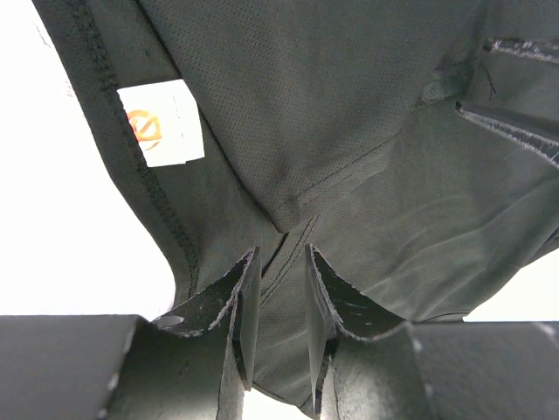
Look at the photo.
To pick up the white neck label at 162,122, how wide is it across in mm?

25 mm

Say the depth of the white neck label at 162,122. Answer in mm.

128 mm

